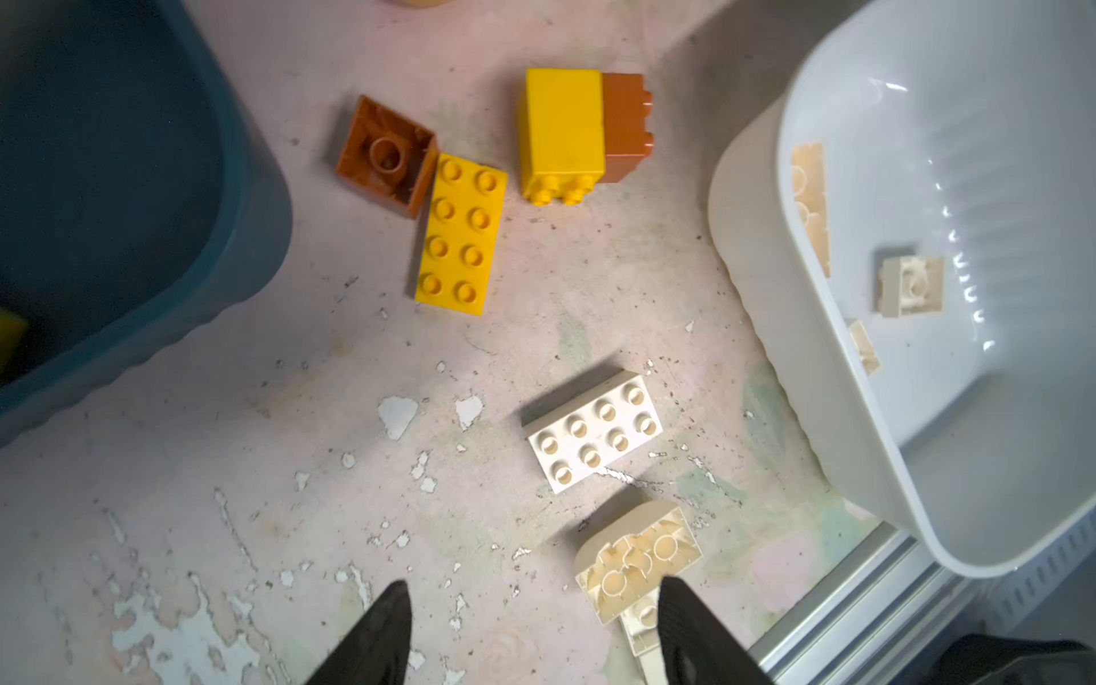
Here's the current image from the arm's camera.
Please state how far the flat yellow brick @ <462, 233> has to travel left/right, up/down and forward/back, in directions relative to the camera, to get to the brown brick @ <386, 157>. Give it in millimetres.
left: 29 mm, up: 25 mm, back: 15 mm
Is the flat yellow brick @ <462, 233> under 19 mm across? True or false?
false
